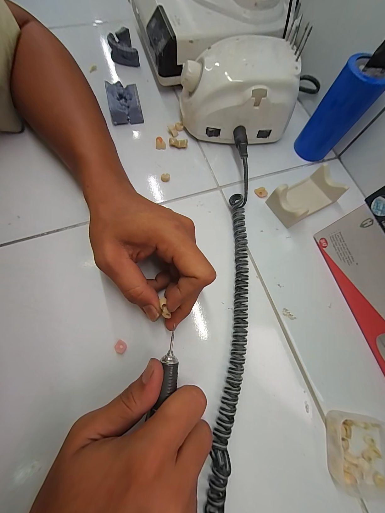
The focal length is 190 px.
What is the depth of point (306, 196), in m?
0.230
